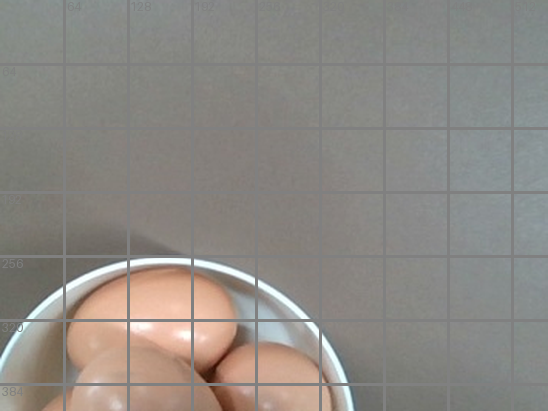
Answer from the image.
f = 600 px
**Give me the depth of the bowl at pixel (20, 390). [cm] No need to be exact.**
19 cm or so.

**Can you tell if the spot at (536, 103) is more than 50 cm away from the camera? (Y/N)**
N

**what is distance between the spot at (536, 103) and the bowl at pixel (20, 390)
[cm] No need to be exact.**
Roughly 21 cm.

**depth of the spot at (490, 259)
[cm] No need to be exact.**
Approximately 23 cm.

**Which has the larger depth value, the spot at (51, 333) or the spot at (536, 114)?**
The more distant is the spot at (536, 114).

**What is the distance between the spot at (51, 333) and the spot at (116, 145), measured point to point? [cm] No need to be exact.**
Approximately 7 cm.

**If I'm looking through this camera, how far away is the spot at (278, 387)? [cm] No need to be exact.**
It's about 19 cm away.

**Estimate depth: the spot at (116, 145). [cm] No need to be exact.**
22 cm from the camera.

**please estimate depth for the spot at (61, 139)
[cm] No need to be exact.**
The spot at (61, 139) sits about 21 cm away.

